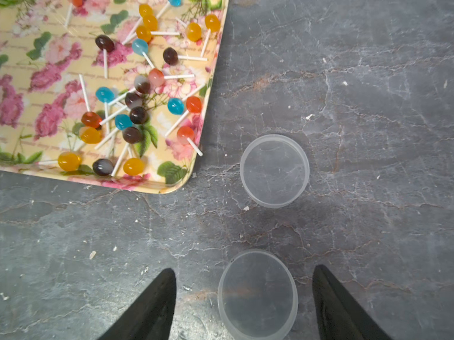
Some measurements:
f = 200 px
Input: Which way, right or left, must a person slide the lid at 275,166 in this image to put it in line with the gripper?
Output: Left.
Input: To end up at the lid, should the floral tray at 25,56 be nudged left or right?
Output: Right.
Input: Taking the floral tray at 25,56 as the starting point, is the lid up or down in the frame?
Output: Down.
